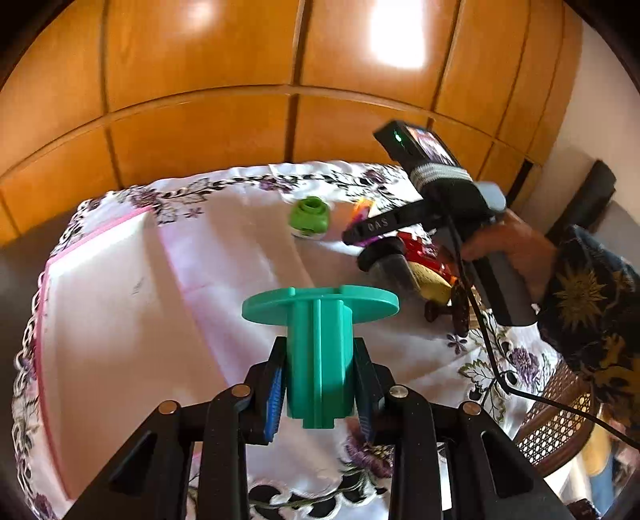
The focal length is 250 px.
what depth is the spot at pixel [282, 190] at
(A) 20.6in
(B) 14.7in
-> B
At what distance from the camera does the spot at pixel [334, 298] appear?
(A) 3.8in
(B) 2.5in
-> A
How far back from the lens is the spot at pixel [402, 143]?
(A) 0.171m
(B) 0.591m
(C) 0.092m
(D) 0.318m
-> A
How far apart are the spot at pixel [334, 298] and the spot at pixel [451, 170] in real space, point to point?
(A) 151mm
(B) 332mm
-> A
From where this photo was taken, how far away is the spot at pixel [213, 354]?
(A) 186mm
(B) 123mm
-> A
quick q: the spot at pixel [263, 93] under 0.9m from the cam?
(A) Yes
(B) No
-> A
